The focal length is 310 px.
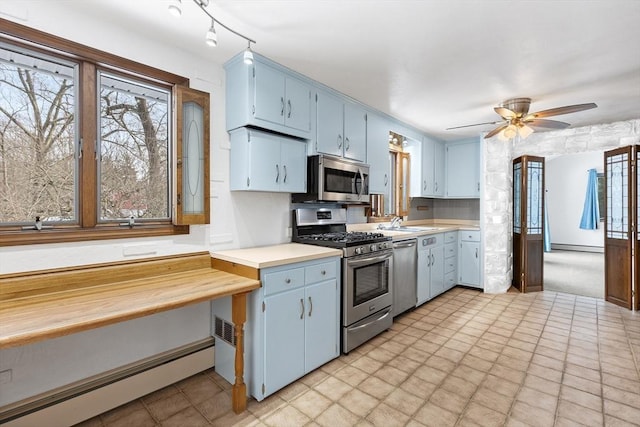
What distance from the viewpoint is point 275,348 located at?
6.88 feet

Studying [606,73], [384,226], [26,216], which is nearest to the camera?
[26,216]

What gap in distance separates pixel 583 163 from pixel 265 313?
968 centimetres

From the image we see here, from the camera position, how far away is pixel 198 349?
2.41 meters

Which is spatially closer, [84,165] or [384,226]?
[84,165]

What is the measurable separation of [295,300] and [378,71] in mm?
2021

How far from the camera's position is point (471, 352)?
2.75m

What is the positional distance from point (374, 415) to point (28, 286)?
2130 mm

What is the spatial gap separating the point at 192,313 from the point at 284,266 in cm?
90

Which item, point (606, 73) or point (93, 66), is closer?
point (93, 66)

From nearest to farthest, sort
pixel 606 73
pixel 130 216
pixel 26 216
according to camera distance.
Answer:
pixel 26 216, pixel 130 216, pixel 606 73

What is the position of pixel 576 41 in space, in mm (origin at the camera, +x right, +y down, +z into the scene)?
(1786, -1198, 2148)

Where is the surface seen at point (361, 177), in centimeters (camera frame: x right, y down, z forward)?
(45, -39, 337)

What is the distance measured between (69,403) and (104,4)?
2.34 m

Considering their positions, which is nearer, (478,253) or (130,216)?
(130,216)

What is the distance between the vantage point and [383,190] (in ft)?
12.8

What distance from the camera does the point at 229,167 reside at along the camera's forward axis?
258 centimetres

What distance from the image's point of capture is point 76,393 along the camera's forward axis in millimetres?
1846

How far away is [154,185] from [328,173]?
4.84ft

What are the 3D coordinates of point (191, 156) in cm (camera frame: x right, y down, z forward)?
(-99, -44, 238)

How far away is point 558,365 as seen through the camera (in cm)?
252

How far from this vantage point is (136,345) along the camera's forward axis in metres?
2.12

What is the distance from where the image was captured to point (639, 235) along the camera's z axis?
149 inches
